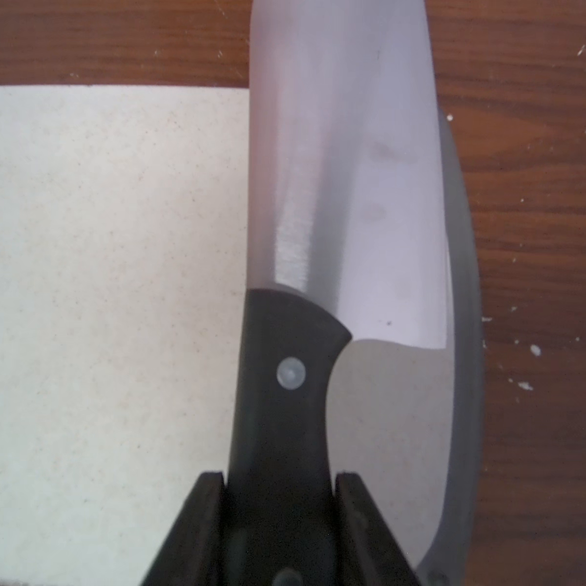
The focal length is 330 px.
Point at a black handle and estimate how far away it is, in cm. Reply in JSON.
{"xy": [278, 533], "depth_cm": 6.9}
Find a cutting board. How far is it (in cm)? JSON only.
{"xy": [11, 373], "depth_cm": 15.3}
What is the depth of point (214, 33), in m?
0.19
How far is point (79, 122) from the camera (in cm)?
17.7
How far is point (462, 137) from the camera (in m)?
0.17
